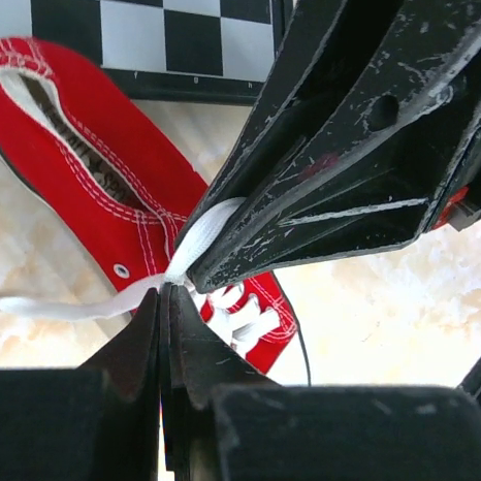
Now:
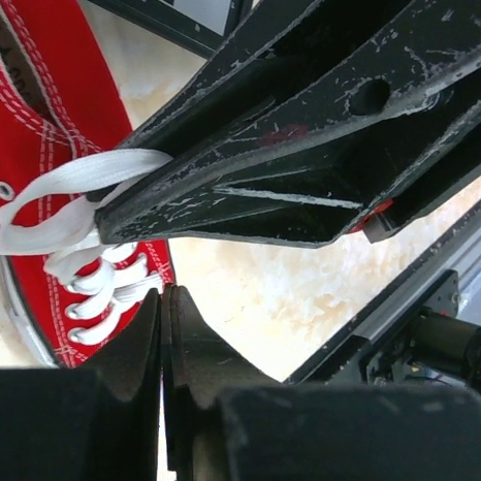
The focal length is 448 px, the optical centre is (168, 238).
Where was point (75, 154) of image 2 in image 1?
[166, 228]
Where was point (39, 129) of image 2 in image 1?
[133, 218]
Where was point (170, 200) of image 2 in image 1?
[243, 244]
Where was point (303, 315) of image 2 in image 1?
[453, 317]
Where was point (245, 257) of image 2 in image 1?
[364, 272]
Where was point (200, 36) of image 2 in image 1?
[255, 90]
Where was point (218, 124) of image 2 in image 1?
[267, 175]
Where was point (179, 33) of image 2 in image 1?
[235, 95]
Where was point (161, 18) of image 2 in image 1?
[216, 89]
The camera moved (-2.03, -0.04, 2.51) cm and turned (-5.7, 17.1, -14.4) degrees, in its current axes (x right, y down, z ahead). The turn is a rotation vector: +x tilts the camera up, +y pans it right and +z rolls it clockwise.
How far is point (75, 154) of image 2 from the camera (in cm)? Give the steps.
In image 1: (166, 228)
Lens distortion: small
Without the rotation = (166, 228) rotated by (5.7, -17.1, 14.4) degrees = (37, 164)
Parallax in x = 37 − 75 = -38 px
Pixels from centre = 37 − 168 = -131 px
Depth = (focal length × move right − pixels from centre × move ahead) / parallax = (448 × (-2.03) − (-131) × 2.51) / (-38) = (-909.44 − (-328.81)) / (-38) = -580.63 / (-38) = 15.3 cm
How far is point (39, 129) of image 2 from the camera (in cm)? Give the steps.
In image 1: (133, 218)
Lens distortion: small
Without the rotation = (133, 218) rotated by (5.7, -17.1, 14.4) degrees = (4, 144)
Parallax in x = 4 − 39 = -35 px
Pixels from centre = 4 − 168 = -164 px
Depth = (focal length × move right − pixels from centre × move ahead) / parallax = (448 × (-2.03) − (-164) × 2.51) / (-35) = (-909.44 − (-411.64)) / (-35) = -497.8 / (-35) = 14.2 cm
